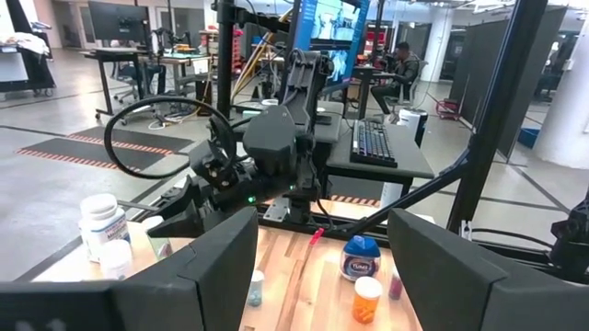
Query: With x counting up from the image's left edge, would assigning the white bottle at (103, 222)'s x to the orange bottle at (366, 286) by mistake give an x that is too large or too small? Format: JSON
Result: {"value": "too small"}
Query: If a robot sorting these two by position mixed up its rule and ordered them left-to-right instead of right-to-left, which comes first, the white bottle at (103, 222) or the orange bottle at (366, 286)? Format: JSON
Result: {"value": "the white bottle"}
